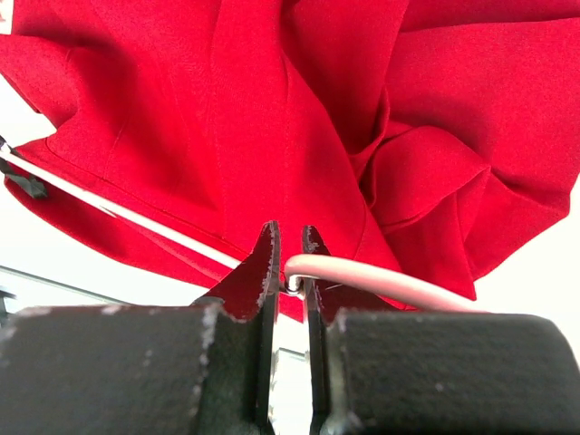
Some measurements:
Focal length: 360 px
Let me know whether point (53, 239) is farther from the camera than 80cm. no
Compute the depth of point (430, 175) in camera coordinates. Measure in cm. Looking through the camera, point (430, 175) is about 21.4cm away.
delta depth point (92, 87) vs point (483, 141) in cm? The camera's distance to point (92, 87) is greater than its distance to point (483, 141) by 3.7cm.
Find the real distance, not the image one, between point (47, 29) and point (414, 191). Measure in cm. Point (47, 29) and point (414, 191) are 28.1cm apart.
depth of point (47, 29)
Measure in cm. The depth of point (47, 29) is 25.3cm.
